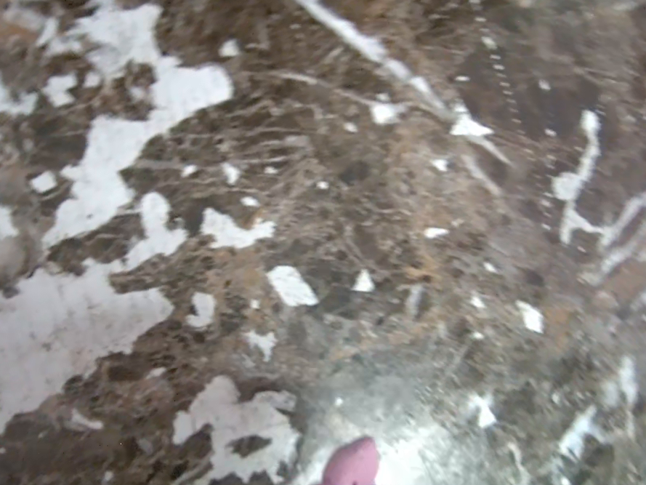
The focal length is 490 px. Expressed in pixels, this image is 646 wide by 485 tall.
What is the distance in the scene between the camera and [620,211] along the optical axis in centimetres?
18.0

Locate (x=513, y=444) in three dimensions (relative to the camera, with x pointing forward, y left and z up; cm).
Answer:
(16.0, -6.5, -6.5)

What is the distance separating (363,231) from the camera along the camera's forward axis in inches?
5.96

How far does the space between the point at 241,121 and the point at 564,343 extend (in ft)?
0.43

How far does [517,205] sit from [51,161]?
14.2 cm

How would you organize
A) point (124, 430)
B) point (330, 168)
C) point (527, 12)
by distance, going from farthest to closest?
point (527, 12) → point (330, 168) → point (124, 430)

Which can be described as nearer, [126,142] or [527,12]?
[126,142]

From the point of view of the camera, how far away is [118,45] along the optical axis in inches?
5.38

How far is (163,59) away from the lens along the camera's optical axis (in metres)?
0.14

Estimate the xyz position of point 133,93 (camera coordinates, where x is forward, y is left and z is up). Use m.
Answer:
(0.137, 0.051, 0.037)

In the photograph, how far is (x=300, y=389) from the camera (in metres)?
0.14

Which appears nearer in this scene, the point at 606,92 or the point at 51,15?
the point at 51,15

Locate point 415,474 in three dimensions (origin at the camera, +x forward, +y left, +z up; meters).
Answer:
(0.150, -0.029, -0.069)

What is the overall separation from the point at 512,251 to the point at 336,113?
7.4 centimetres

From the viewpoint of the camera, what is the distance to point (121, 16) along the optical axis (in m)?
0.14

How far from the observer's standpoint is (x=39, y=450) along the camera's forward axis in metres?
0.12

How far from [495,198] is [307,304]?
0.07 m

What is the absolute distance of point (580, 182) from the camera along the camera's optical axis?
0.18 meters

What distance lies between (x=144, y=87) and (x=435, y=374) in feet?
0.38

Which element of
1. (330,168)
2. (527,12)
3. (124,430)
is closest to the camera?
(124,430)

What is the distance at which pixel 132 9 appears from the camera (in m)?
0.14

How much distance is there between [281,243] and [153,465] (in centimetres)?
6.6

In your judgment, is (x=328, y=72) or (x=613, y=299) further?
(x=613, y=299)
